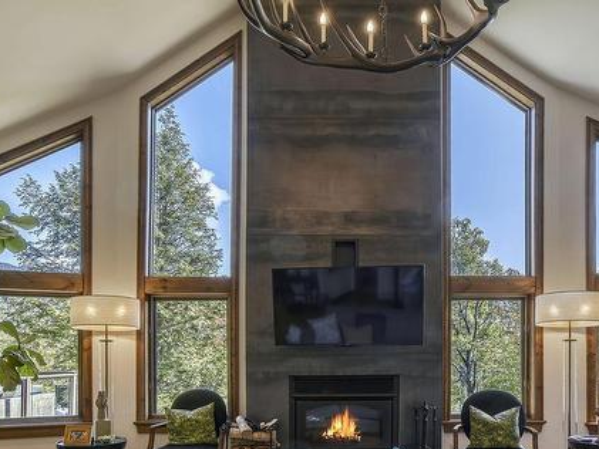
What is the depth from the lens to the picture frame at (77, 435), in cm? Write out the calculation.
Edge pixels: (63, 434), (91, 434)
Actual span parallel to the image plane ≈ 24.2 cm
Apparent span = 91 - 63 = 28 px
Focal length ≈ 630 px
Distance = focal length * actual span / apparent span = 630 * 24.2 / 28 = 544.5 cm
